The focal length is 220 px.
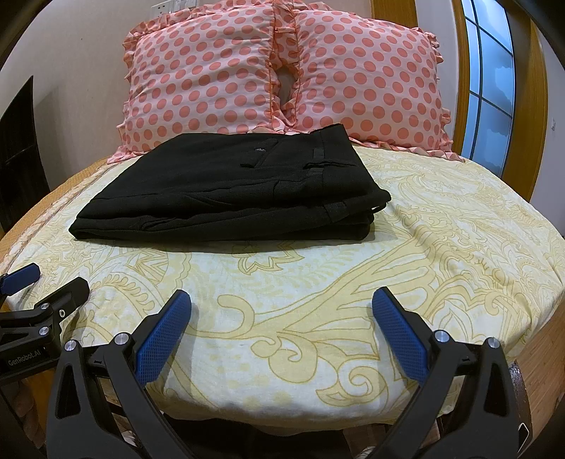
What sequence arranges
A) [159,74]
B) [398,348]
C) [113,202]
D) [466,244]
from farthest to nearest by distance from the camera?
[159,74] → [113,202] → [466,244] → [398,348]

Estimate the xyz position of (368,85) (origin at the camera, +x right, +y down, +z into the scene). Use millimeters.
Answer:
(185, -307, 363)

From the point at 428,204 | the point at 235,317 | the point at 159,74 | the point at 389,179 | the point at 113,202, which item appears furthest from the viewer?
the point at 159,74

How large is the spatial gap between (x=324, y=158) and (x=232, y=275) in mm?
148

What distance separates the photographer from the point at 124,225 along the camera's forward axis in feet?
0.49

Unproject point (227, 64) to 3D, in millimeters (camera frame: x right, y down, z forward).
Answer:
(-124, -377, 379)

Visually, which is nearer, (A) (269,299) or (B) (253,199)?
(A) (269,299)

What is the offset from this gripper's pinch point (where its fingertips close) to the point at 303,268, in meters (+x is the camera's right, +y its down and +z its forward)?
(0.012, -0.012, 0.008)

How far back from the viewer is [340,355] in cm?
8.7

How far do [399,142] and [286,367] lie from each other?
49.4 centimetres

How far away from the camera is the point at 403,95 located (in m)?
0.36

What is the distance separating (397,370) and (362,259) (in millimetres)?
80

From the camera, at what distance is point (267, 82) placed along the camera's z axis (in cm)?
42.5

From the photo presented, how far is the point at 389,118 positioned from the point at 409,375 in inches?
18.84

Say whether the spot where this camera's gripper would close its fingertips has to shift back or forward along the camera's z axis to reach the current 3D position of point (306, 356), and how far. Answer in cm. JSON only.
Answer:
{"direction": "back", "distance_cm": 4.2}

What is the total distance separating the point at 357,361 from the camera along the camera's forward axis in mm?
83

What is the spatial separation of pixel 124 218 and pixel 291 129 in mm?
394

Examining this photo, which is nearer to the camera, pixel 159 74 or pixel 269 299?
pixel 269 299

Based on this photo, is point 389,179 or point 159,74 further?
point 159,74

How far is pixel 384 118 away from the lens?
0.39 metres

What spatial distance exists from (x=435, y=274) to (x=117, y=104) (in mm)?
882

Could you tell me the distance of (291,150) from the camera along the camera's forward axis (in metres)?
0.24

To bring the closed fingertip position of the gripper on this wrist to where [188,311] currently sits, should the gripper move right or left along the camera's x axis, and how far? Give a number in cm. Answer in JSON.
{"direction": "left", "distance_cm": 5.0}

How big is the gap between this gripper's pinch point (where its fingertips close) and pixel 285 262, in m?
0.02

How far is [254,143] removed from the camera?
0.951ft

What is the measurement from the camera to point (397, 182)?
252 mm

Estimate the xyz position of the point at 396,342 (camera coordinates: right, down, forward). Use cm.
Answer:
(5.0, 4.9, 7.6)
